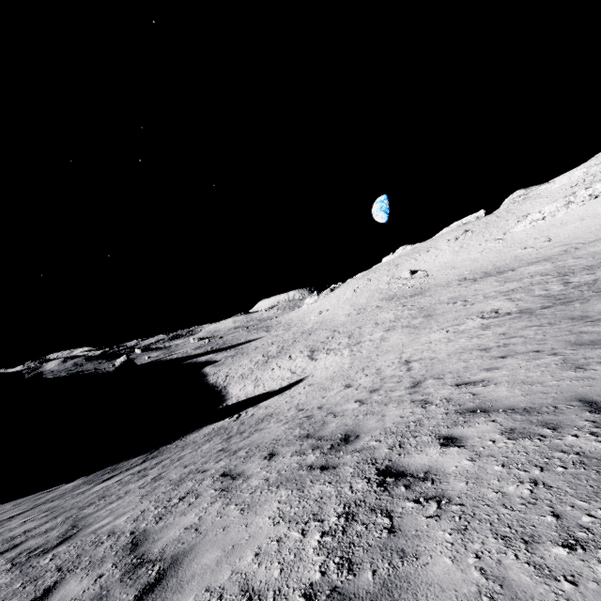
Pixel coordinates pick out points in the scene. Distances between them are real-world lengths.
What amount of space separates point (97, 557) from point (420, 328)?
23389 mm

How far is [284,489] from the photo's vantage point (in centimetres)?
474

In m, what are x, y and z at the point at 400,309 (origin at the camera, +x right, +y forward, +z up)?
(12.43, 37.34, -1.11)

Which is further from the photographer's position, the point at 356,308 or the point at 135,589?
the point at 356,308

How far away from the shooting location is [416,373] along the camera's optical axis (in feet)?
36.6

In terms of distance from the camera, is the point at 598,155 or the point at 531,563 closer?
the point at 531,563

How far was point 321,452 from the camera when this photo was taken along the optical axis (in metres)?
6.04

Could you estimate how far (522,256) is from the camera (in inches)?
1532

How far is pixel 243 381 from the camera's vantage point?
119 ft

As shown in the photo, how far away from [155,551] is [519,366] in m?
7.70

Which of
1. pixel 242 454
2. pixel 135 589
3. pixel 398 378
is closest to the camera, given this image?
pixel 135 589

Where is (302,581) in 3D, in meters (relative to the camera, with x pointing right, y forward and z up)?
(0.02, 2.63, -2.46)

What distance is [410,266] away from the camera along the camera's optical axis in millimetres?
61281

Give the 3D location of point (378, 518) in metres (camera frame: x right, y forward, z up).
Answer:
(0.82, 3.14, -2.28)

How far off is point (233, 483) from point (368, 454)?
9.15ft

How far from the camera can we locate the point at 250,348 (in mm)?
62469

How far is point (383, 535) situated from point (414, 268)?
61.2 m

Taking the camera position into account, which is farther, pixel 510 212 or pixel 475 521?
pixel 510 212

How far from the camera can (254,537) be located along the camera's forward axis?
361 centimetres

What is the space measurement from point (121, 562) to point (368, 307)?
163 feet

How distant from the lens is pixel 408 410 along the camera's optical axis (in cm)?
675

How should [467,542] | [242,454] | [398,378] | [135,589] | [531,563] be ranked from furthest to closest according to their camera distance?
[398,378] > [242,454] > [135,589] > [467,542] > [531,563]

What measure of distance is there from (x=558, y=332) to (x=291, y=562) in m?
9.86
